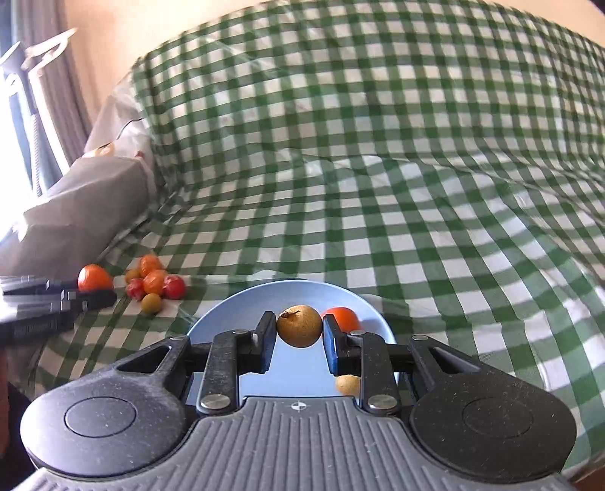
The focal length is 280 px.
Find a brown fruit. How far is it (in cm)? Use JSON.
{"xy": [299, 323], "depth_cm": 14.6}
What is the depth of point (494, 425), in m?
0.04
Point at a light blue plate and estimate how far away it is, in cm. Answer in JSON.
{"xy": [299, 372], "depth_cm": 24.4}
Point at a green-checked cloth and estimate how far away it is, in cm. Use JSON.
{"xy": [452, 230], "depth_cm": 37.2}
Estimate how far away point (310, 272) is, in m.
0.36
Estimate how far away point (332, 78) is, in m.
0.54
